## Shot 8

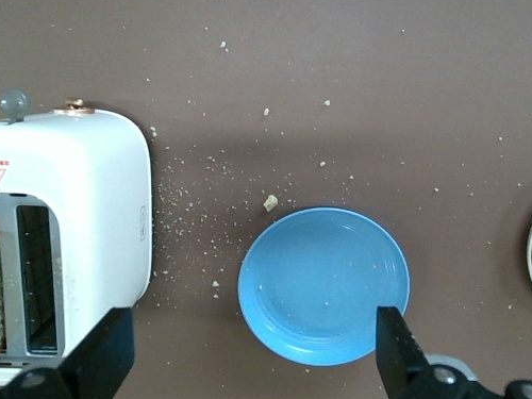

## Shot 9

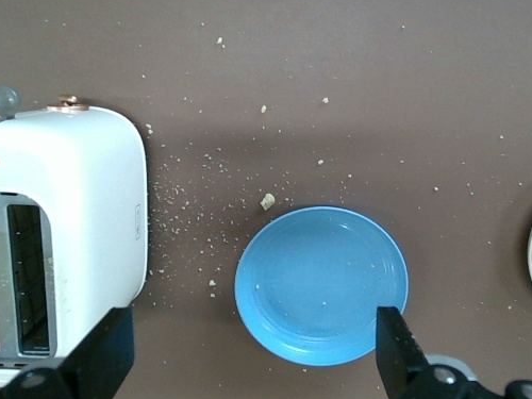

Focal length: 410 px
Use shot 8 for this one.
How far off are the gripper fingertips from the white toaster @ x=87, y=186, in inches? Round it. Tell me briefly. 9 inches.
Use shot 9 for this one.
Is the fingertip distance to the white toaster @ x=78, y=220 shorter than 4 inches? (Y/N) N
